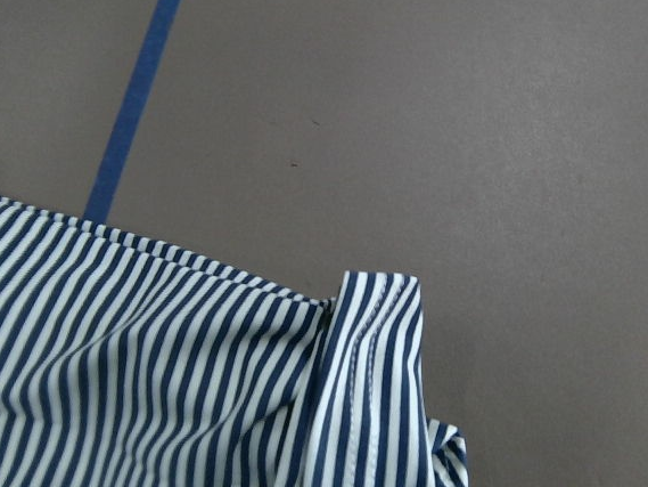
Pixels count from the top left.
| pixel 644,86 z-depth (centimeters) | 22.3 |
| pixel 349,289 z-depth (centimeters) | 17.7 |
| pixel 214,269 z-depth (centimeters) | 20.3 |
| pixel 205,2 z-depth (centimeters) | 24.2 |
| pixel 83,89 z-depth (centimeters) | 23.2 |
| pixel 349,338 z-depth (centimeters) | 16.9 |
